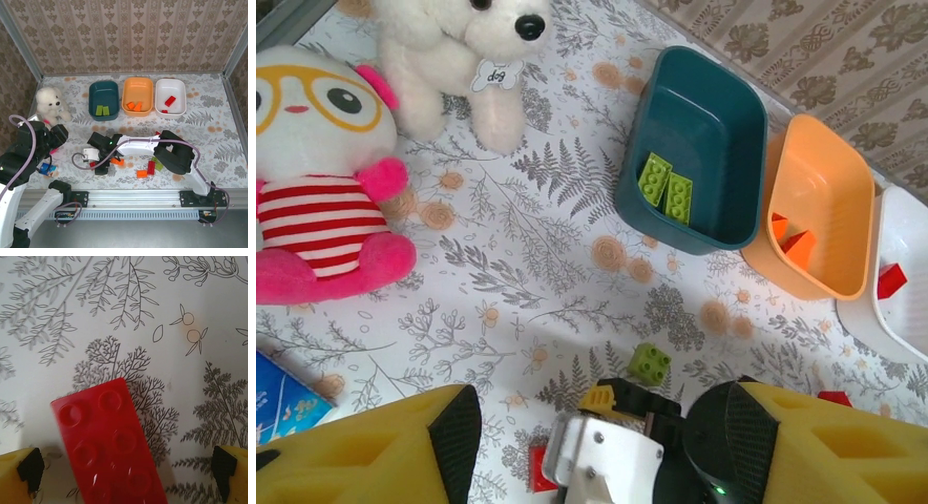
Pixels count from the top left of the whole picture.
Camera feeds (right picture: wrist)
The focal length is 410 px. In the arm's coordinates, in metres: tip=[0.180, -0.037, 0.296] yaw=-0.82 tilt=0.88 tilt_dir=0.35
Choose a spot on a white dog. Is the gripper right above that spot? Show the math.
White dog: at (466, 53)
Spot straight below the gripper: (456, 399)
Error right in the image: about -0.029 m, ignoring height (the point only appears right of the landing spot because of the viewpoint)
Error up in the image: about 0.249 m
Image right, in the arm's axes = (cos(yaw), sin(yaw)) = (cos(-0.82), sin(-0.82)) = (0.682, -0.731)
Image up, in the arm's axes = (-sin(yaw), cos(yaw)) = (0.731, 0.682)
Move = error right * image right + error up * image up = -0.029 * (0.682, -0.731) + 0.249 * (0.731, 0.682) = (0.162, 0.191) m
Target = tip + move = (0.180, -0.037) + (0.162, 0.191) = (0.342, 0.154) m
Length of the move = sqrt(0.162^2 + 0.191^2) = 0.250 m
Lined up (within 0.02 m)? 0.250 >= 0.02, so no
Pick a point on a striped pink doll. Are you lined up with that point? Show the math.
Striped pink doll: at (319, 180)
Spot straight below the gripper: (456, 399)
Error right in the image: about -0.114 m
Error up in the image: about 0.146 m
Image right, in the arm's axes = (cos(yaw), sin(yaw)) = (cos(-0.82), sin(-0.82)) = (0.682, -0.731)
Image up, in the arm's axes = (-sin(yaw), cos(yaw)) = (0.731, 0.682)
Move = error right * image right + error up * image up = -0.114 * (0.682, -0.731) + 0.146 * (0.731, 0.682) = (0.029, 0.183) m
Target = tip + move = (0.180, -0.037) + (0.029, 0.183) = (0.209, 0.146) m
Length of the move = sqrt(0.029^2 + 0.183^2) = 0.185 m
Lined up (within 0.02 m)? 0.185 >= 0.02, so no
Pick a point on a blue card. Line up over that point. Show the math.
Blue card: at (281, 399)
Spot straight below the gripper: (456, 399)
Error right in the image: about -0.116 m
Error up in the image: about 0.002 m
Image right, in the arm's axes = (cos(yaw), sin(yaw)) = (cos(-0.82), sin(-0.82)) = (0.682, -0.731)
Image up, in the arm's axes = (-sin(yaw), cos(yaw)) = (0.731, 0.682)
Move = error right * image right + error up * image up = -0.116 * (0.682, -0.731) + 0.002 * (0.731, 0.682) = (-0.078, 0.086) m
Target = tip + move = (0.180, -0.037) + (-0.078, 0.086) = (0.102, 0.049) m
Length of the move = sqrt((-0.078)^2 + 0.086^2) = 0.116 m
Already lined up (within 0.02 m)? 0.116 >= 0.02, so no
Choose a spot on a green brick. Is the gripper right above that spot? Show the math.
Green brick: at (650, 361)
Spot straight below the gripper: (456, 399)
Error right in the image: about 0.178 m
Error up in the image: about 0.032 m
Image right, in the arm's axes = (cos(yaw), sin(yaw)) = (cos(-0.82), sin(-0.82)) = (0.682, -0.731)
Image up, in the arm's axes = (-sin(yaw), cos(yaw)) = (0.731, 0.682)
Move = error right * image right + error up * image up = 0.178 * (0.682, -0.731) + 0.032 * (0.731, 0.682) = (0.145, -0.108) m
Target = tip + move = (0.180, -0.037) + (0.145, -0.108) = (0.325, -0.145) m
Length of the move = sqrt(0.145^2 + (-0.108)^2) = 0.181 m
Lined up (within 0.02 m)? 0.181 >= 0.02, so no
